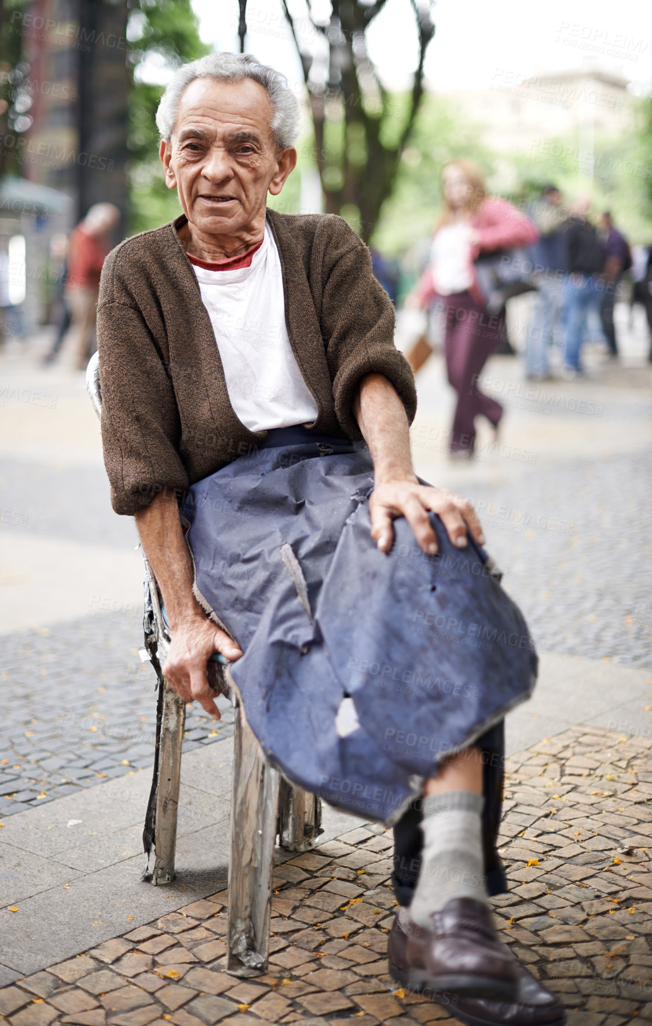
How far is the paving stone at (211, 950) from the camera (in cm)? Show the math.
Opposite edges: (196, 957), (224, 944)
Physical span ≈ 6.8 cm
Span in the image = √((224 - 196)² + (957 - 944)²) = 31 px
Focal length ≈ 1110 px
Distance = focal length · physical span / span in the image = 1110 · 6.8 / 31 = 243.5 cm
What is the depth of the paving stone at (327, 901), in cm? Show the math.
Opposite edges: (305, 903), (349, 899)
Physical span ≈ 10.8 cm
Span in the image = √((349 - 305)² + (903 - 899)²) = 44 px
Distance = focal length · physical span / span in the image = 1110 · 10.8 / 44 = 272.5 cm
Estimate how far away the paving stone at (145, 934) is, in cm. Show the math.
Opposite edges: (124, 935), (162, 931)
Physical span ≈ 8.9 cm
Span in the image = √((162 - 124)² + (935 - 931)²) = 38 px
Distance = focal length · physical span / span in the image = 1110 · 8.9 / 38 = 260.0 cm
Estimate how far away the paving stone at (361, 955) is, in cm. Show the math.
Opposite edges: (337, 955), (380, 955)
Physical span ≈ 9.6 cm
Span in the image = 380 - 337 = 43 px
Distance = focal length · physical span / span in the image = 1110 · 9.6 / 43 = 247.8 cm
